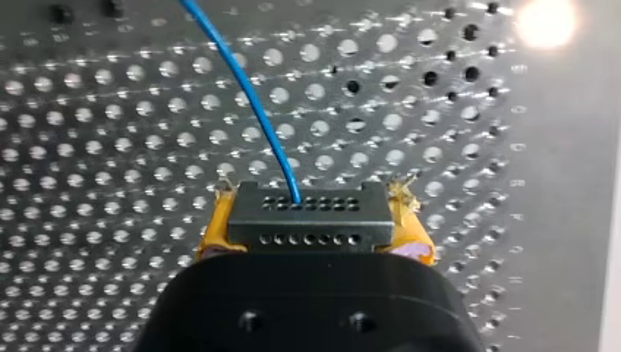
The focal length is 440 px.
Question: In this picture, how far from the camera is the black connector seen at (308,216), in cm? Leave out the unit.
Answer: 11.0

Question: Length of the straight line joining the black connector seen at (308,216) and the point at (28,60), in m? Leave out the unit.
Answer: 0.236

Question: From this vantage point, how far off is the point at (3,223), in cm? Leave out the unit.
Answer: 30.2

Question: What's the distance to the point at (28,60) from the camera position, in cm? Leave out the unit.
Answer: 25.8

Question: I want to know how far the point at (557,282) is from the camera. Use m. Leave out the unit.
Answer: 0.279

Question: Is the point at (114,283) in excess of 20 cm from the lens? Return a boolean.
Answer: True

